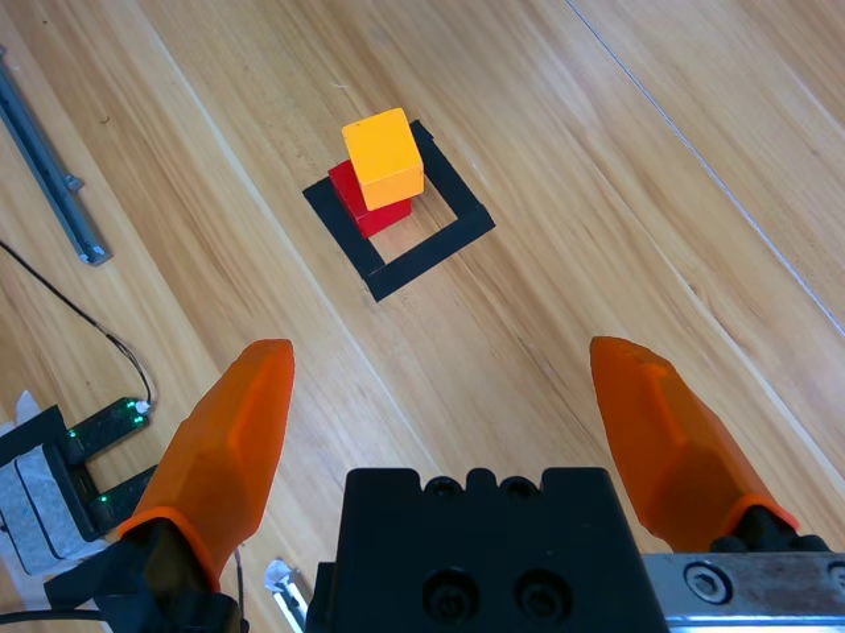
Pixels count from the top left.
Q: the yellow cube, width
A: ~3.8 cm
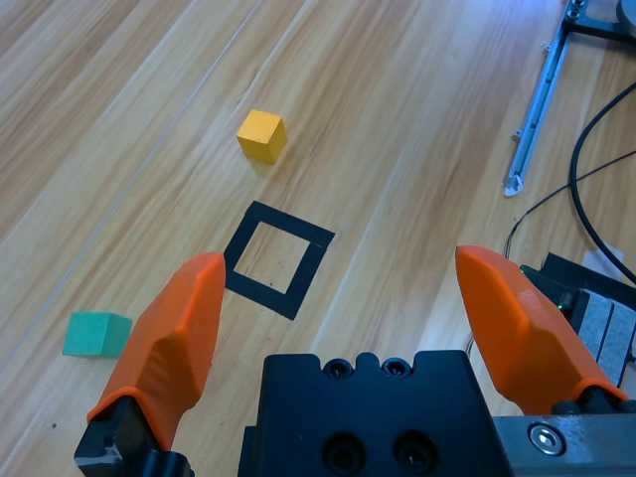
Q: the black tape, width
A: ~10.0 cm
